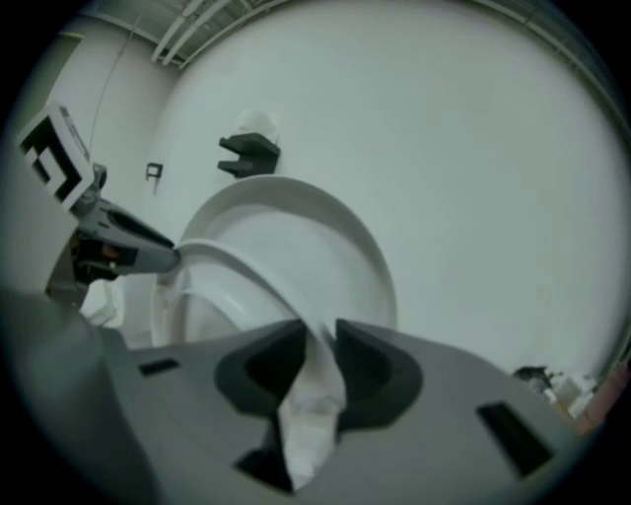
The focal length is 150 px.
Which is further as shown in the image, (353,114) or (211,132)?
(211,132)

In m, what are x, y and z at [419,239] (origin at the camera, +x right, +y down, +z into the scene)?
(0.214, -0.019, 0.281)

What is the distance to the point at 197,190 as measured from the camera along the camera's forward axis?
50.8cm

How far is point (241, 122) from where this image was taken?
30.0 centimetres

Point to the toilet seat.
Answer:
[242,268]

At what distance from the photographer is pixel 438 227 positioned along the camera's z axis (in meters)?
0.265

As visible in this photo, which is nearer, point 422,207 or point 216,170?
point 422,207

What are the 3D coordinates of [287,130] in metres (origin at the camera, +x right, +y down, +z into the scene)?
(-0.091, -0.337, 0.354)

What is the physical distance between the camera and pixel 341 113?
30.2cm

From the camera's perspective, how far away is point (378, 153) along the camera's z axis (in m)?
0.289

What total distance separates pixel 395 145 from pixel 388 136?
28mm

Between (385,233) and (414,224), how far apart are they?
0.067m

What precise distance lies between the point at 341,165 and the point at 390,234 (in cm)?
19.5

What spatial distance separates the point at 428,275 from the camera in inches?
11.03

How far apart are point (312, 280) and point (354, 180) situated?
0.255 metres

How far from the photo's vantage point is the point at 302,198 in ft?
0.550

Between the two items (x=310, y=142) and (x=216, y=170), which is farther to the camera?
(x=216, y=170)

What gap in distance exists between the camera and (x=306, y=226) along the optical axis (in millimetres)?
176
